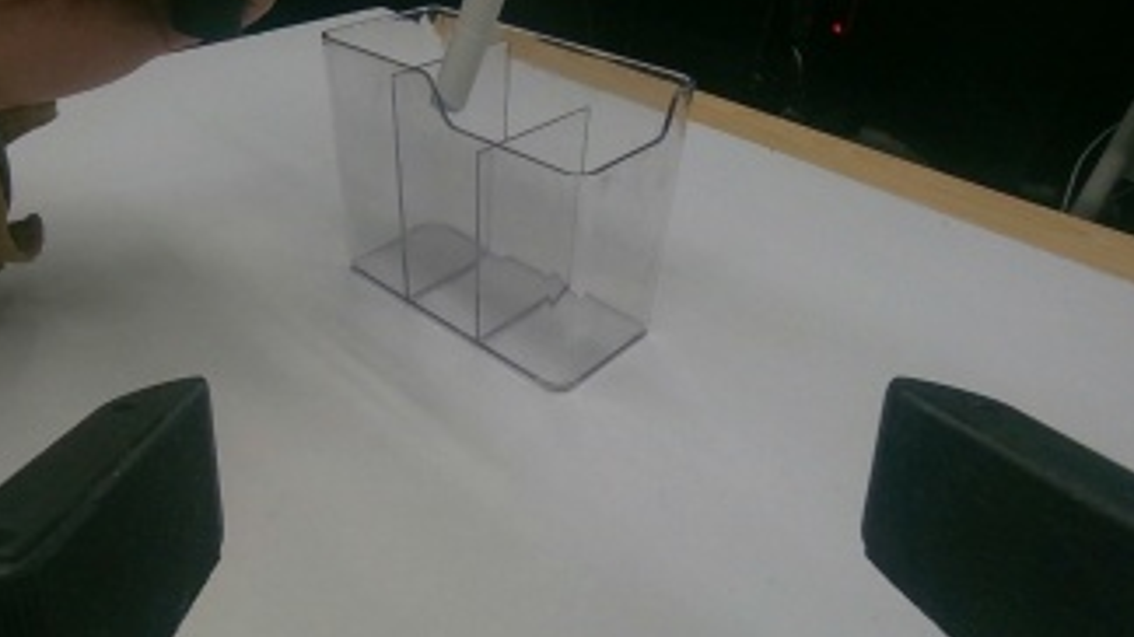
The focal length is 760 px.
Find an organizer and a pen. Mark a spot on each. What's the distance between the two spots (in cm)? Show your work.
Organizer: pixel (544, 208), depth ≈ 23.6 cm
Pen: pixel (481, 15), depth ≈ 22.8 cm
Gap across the image ≈ 6.0 cm
Depth gap = 23.6 - 22.8 = 0.8 cm
Total distance = √(gap across the image² + depth gap²) = √(6.0² + 0.8²) = 6.1 cm
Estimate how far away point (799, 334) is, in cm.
30.7
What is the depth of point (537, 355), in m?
0.28
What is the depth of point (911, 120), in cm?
169.9
